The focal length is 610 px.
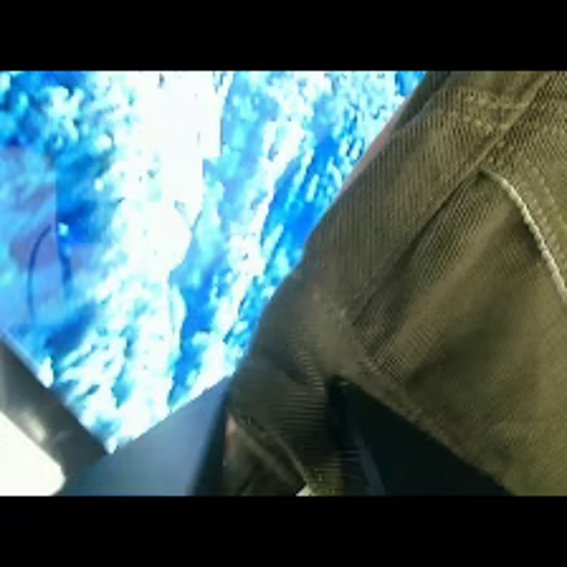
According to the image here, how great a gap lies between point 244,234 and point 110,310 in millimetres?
57

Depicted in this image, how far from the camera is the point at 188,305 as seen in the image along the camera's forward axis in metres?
0.23

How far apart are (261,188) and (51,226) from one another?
0.253 feet

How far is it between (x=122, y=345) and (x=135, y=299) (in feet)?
0.06

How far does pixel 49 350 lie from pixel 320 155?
0.12 meters

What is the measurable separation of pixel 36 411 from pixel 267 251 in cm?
10.2

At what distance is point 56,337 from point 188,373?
1.94 inches

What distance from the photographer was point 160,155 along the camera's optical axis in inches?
8.63

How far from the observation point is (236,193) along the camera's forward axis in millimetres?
228

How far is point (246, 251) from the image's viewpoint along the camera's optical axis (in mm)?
231

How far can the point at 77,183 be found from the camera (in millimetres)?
211

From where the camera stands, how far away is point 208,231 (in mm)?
227

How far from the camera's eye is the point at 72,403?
0.719ft

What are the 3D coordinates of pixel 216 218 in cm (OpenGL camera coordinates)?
(-1.8, 2.8, -22.7)

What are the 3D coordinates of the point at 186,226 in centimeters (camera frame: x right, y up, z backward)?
(-2.9, 2.5, -22.5)

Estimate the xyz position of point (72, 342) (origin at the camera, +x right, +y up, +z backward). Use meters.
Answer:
(-0.069, -0.018, -0.217)

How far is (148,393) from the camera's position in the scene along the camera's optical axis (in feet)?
0.74

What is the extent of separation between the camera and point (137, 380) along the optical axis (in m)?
0.23
